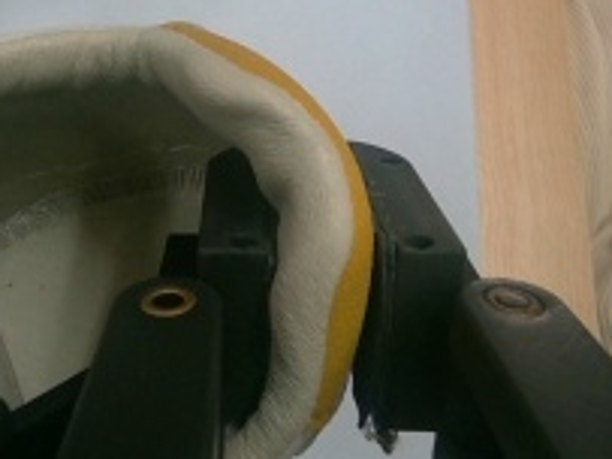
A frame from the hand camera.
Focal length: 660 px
depth order the spot at (583,31) vs the spot at (444,125) - farther: The spot at (583,31)
dist the spot at (119,388) to the spot at (610,264): 8.9 inches
depth at the spot at (610,264): 9.7 inches
closer one (the spot at (348,427), the spot at (511,134)): The spot at (348,427)
